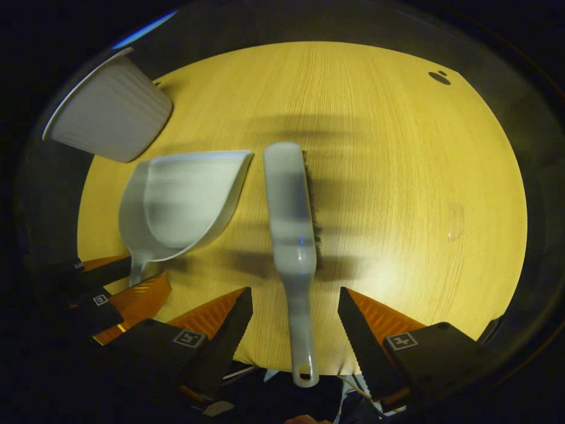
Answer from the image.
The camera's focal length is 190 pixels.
Which has more distance from the camera: point x=426, y=306 or the dustpan near x=181, y=200?
The dustpan near x=181, y=200.

Point x=322, y=89 and the desktop near x=388, y=173: which of them is farther from the lens?
Point x=322, y=89.

Estimate how far the dustpan near x=181, y=200 lies from point x=258, y=302 in the physical scene. A rough figure will do.
164mm.

What's the depth of point x=226, y=102 in this frame? A rough figure will do.
216mm.

